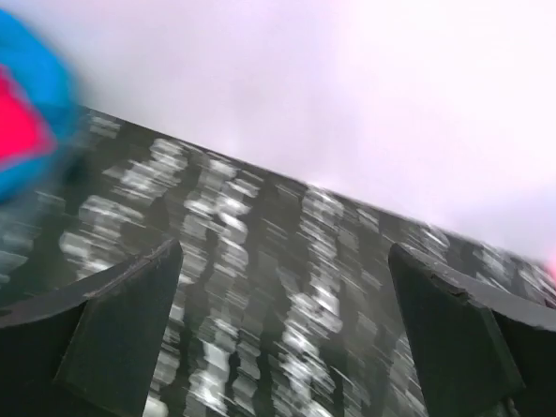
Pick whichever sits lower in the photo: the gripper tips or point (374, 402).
Point (374, 402)

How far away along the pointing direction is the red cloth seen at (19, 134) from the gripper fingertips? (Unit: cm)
22.0 cm

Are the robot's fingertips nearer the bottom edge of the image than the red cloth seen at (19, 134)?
Yes

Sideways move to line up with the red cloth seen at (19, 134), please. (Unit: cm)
Left: 28.4 cm

